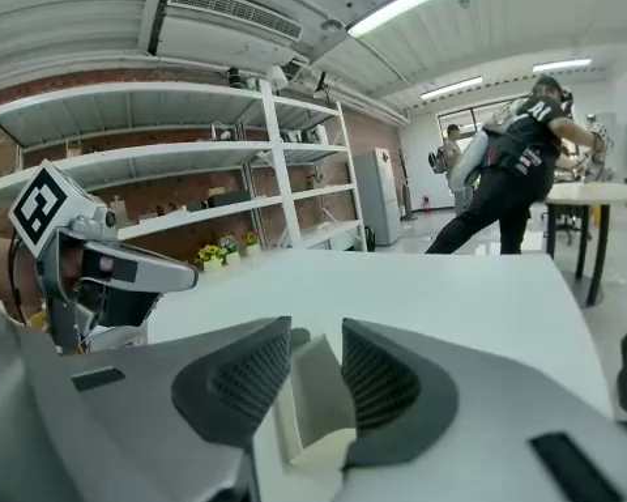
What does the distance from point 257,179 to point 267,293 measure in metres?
1.852

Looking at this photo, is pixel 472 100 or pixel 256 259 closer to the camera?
pixel 256 259

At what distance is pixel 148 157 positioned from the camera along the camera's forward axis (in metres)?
0.889

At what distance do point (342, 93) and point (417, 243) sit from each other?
2714 mm

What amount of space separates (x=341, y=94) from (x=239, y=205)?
2.788m

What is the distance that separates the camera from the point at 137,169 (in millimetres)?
1030

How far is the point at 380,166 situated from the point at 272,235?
1.912 metres

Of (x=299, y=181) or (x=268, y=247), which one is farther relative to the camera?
(x=299, y=181)

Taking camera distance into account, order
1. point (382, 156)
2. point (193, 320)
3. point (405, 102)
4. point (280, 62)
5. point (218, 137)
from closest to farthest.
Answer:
1. point (193, 320)
2. point (218, 137)
3. point (280, 62)
4. point (382, 156)
5. point (405, 102)

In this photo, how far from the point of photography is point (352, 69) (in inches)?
94.83

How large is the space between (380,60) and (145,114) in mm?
3290

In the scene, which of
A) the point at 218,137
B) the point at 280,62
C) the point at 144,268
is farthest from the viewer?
the point at 280,62

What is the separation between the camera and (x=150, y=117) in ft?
3.512

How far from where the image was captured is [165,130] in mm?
1310

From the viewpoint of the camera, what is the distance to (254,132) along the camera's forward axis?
6.257 feet

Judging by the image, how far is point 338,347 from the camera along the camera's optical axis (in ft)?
0.887

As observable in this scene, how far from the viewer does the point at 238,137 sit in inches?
68.94

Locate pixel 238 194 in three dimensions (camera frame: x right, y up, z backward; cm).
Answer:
(-51.4, 37.9, -125.6)

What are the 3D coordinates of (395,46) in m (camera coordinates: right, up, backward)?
(1.189, 2.892, -1.813)

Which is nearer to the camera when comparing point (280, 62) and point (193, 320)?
point (193, 320)

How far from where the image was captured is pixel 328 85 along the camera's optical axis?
89.17 inches

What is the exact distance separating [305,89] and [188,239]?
97.81 inches

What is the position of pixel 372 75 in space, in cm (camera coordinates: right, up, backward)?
(106.4, 307.7, -259.6)
